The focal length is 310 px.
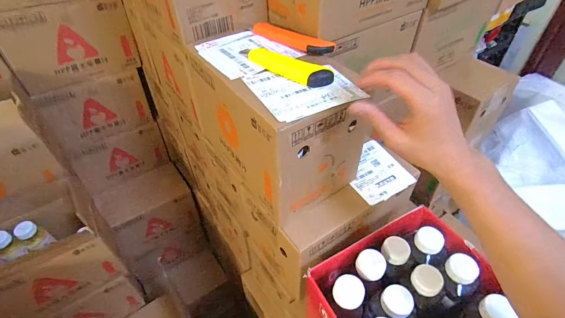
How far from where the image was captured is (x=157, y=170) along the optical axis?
3.572ft

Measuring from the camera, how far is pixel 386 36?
1.922 ft

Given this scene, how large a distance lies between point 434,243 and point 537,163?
3.600ft

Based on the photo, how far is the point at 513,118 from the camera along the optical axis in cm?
125.7

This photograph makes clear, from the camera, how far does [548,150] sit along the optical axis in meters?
1.22

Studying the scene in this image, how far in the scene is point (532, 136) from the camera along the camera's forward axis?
1234 mm

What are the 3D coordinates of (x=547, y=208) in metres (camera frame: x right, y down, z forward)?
(0.936, 0.174, 1.101)

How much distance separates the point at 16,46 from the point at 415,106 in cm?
81.9

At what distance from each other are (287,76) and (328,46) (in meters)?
0.10

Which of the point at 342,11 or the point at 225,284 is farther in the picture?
the point at 225,284

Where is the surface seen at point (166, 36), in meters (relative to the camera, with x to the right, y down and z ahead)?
(-0.208, -0.219, 0.559)

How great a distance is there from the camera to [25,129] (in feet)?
2.10

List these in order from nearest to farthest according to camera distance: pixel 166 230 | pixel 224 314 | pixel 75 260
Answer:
pixel 75 260
pixel 166 230
pixel 224 314

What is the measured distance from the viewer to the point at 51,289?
69.5 centimetres

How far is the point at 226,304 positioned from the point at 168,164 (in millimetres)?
598

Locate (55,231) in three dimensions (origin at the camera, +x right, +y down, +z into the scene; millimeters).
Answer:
(-548, 176, 754)

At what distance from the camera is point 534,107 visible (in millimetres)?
1287

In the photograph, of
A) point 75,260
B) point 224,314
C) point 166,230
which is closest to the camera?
point 75,260

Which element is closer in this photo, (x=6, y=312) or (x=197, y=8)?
(x=197, y=8)

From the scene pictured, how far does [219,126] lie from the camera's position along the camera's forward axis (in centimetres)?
52.7

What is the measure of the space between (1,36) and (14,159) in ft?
0.84

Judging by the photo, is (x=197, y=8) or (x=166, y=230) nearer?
(x=197, y=8)

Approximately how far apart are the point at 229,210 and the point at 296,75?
0.40 metres
